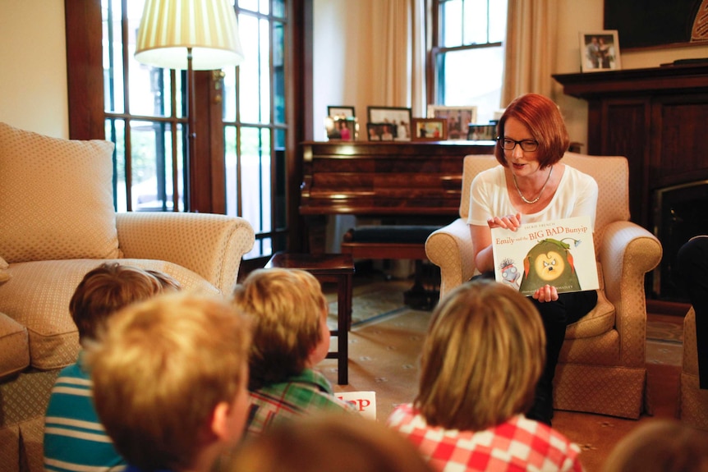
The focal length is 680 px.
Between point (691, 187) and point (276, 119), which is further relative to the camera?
point (276, 119)

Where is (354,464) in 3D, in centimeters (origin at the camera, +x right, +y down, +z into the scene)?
(0, 17, 51)

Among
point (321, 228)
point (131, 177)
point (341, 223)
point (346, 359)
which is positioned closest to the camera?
point (346, 359)

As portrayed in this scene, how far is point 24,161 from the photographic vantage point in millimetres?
2533

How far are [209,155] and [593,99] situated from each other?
2.30 m

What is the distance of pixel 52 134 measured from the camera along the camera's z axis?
318cm

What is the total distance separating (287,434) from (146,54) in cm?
289

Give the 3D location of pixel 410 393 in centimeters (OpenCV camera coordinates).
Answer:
(22, 62, 265)

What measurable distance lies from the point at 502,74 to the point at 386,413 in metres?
2.80

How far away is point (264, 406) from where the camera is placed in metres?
1.16

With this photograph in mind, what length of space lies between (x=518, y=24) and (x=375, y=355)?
248 cm

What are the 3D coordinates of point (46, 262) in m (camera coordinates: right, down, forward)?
(-1.09, 0.09, 2.40)

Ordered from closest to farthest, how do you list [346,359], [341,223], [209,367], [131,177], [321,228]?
[209,367]
[346,359]
[131,177]
[321,228]
[341,223]

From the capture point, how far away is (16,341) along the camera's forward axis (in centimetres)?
188

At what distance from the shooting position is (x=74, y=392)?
127 cm

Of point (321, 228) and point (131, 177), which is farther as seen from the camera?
point (321, 228)

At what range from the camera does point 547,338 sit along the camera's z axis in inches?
86.0

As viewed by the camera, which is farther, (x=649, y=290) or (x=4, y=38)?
(x=649, y=290)

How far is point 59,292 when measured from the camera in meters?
2.08

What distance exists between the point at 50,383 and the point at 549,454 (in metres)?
1.60

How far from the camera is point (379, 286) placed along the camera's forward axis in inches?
190

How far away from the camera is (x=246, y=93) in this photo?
4223 mm

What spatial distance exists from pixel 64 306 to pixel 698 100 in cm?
341
